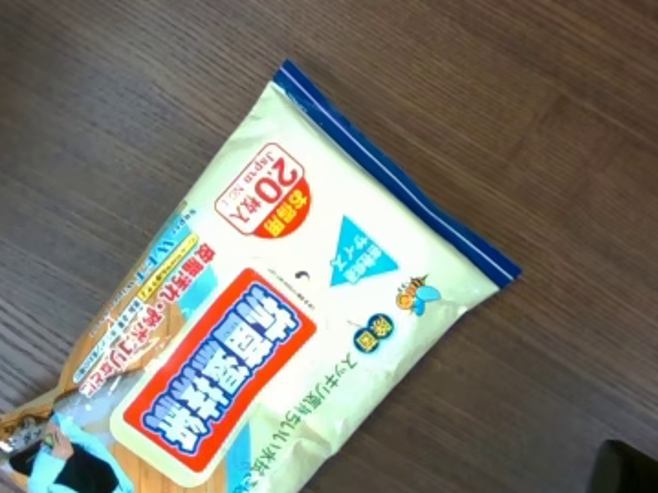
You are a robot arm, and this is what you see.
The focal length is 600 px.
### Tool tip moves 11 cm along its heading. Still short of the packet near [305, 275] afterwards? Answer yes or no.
yes

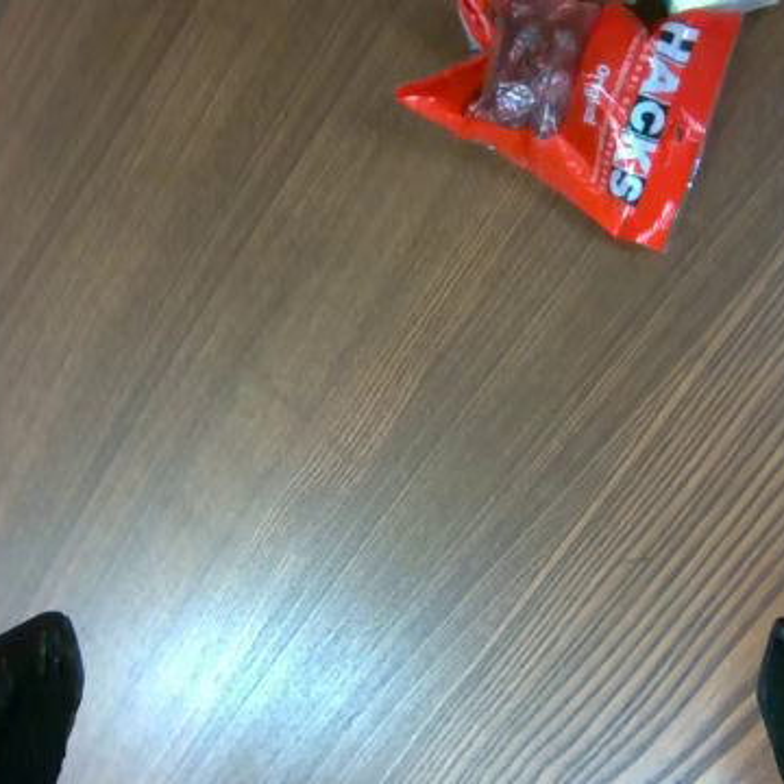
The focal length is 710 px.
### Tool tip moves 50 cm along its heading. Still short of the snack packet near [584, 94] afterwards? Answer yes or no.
no

